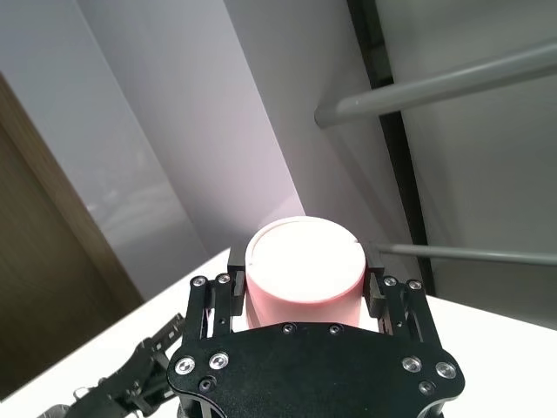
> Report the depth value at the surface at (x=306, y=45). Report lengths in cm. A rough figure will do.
About 70 cm
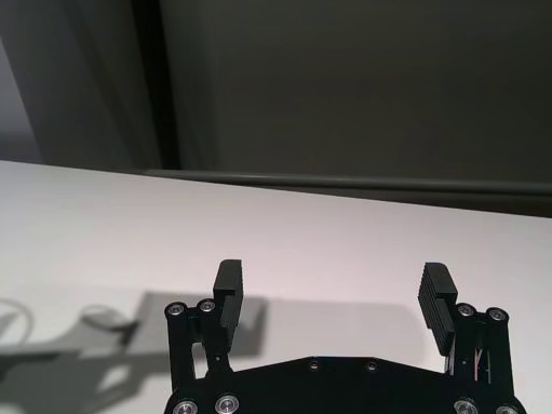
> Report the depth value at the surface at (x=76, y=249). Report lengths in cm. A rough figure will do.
About 39 cm
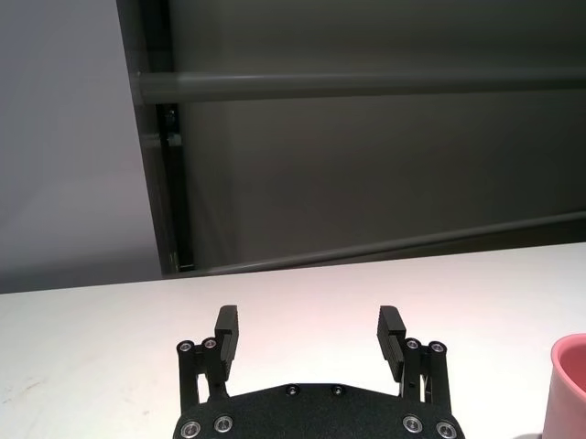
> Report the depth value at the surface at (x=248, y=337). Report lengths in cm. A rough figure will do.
About 33 cm
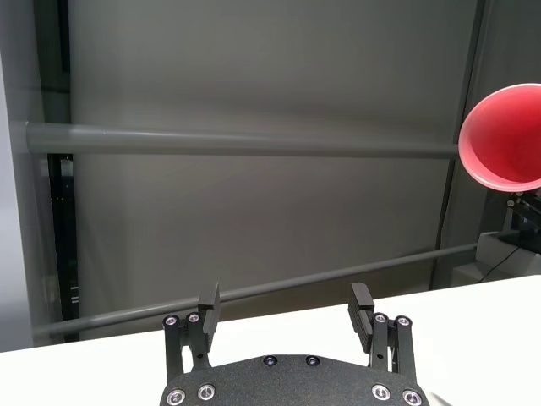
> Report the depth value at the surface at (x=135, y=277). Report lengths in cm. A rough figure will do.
About 84 cm
